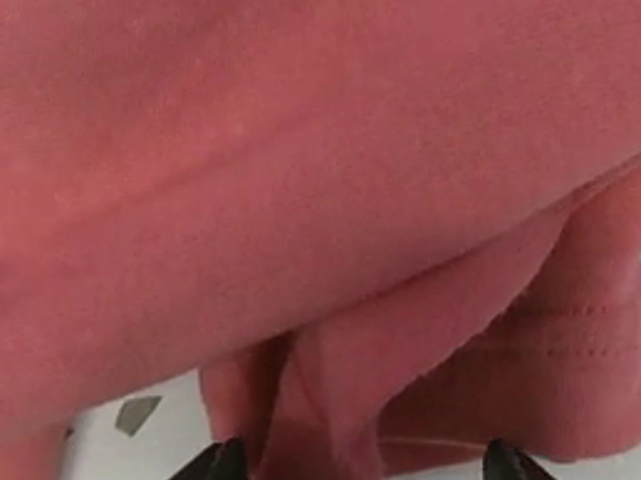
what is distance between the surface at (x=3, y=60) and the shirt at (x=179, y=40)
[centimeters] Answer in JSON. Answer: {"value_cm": 2.4}
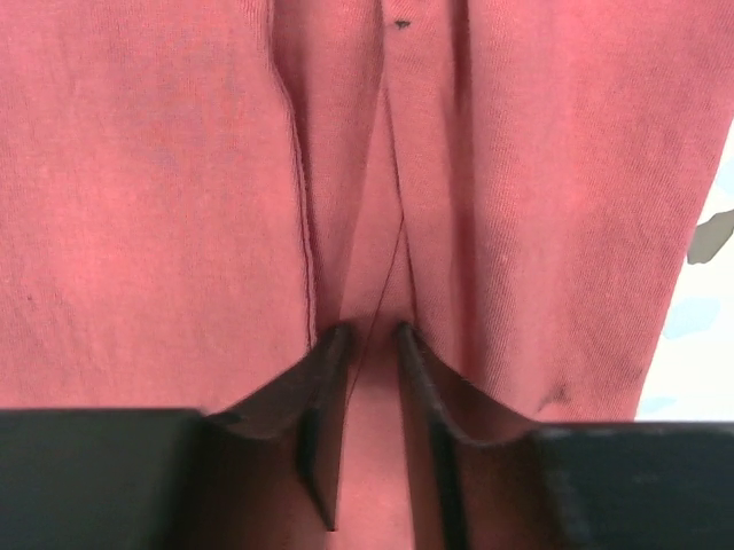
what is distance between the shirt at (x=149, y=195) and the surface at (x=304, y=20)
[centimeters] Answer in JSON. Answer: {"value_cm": 7.0}
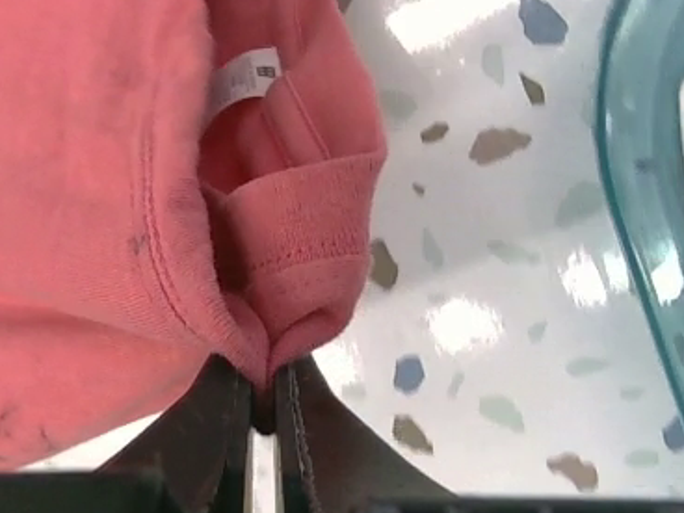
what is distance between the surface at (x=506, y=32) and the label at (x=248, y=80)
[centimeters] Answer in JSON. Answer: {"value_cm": 9.3}
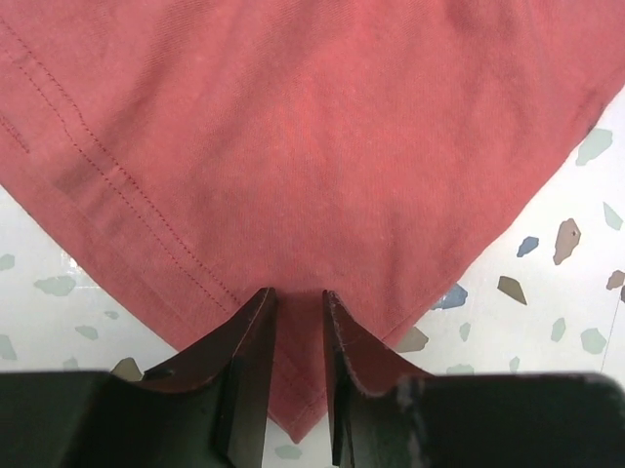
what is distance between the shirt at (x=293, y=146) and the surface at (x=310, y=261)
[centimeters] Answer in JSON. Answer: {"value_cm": 4.5}
